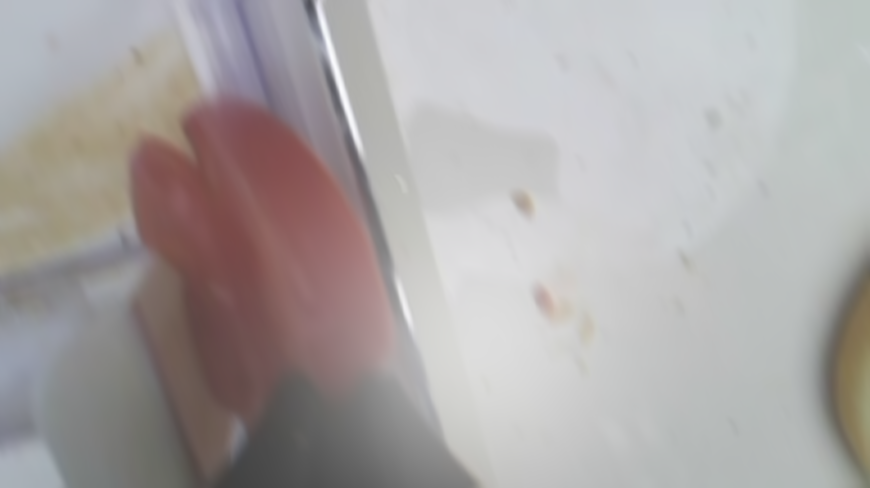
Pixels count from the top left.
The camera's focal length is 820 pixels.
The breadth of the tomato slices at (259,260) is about 29 mm.
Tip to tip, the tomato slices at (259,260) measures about 48 mm.
